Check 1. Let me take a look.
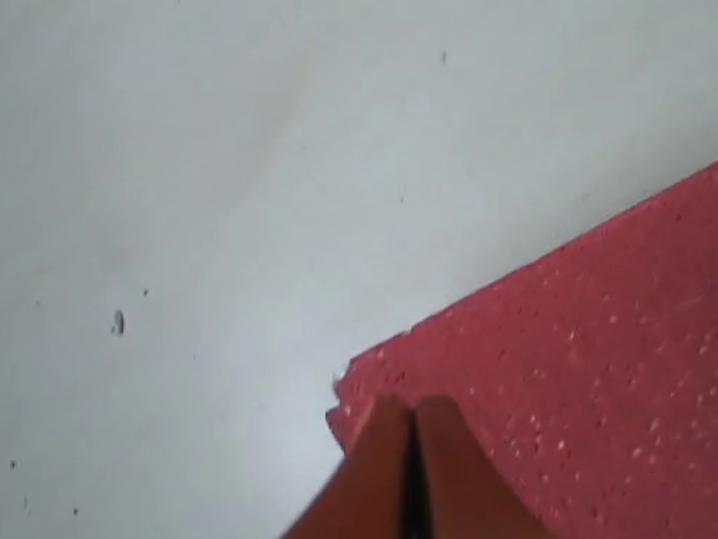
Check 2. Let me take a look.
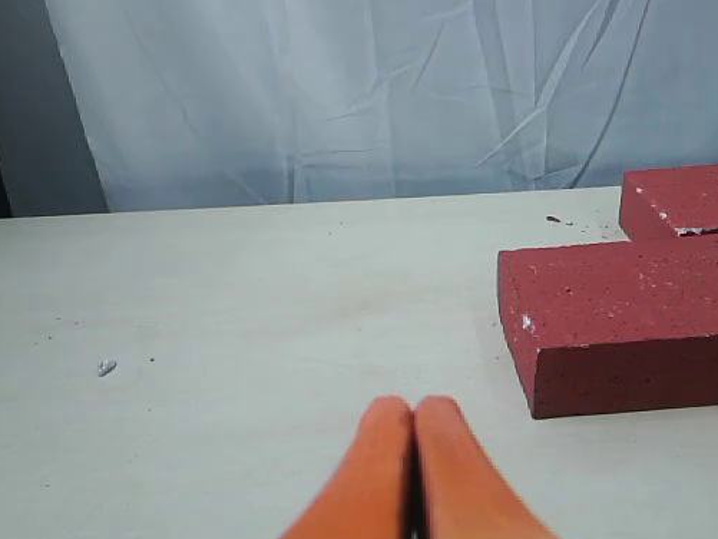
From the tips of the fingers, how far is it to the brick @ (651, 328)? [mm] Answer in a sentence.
The brick @ (651, 328) is 307 millimetres away.
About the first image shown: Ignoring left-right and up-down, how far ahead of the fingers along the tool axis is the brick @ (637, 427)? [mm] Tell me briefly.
Approximately 100 millimetres.
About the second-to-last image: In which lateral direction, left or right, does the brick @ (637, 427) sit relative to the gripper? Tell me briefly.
Should be right.
